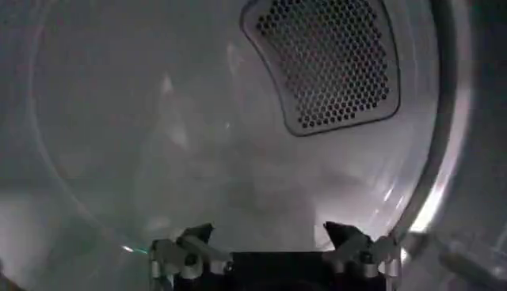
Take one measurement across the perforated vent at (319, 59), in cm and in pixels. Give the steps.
Physical span ≈ 17.0 cm
Opposite edges: (270, 70), (393, 45)
Span in pixels = sqrt((393 - 270)^2 + (70 - 45)^2) = 126 px
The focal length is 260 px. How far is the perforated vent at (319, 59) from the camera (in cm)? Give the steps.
Distance = focal length * physical span / span in pixels = 260 * 17.0 / 126 = 35.1 cm
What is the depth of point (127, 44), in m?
0.301
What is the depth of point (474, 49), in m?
0.325
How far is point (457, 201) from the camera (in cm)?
34.7
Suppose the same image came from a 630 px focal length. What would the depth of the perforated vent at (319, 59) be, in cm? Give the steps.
Distance = focal length * physical span / span in pixels = 630 * 17.0 / 126 = 85.0 cm
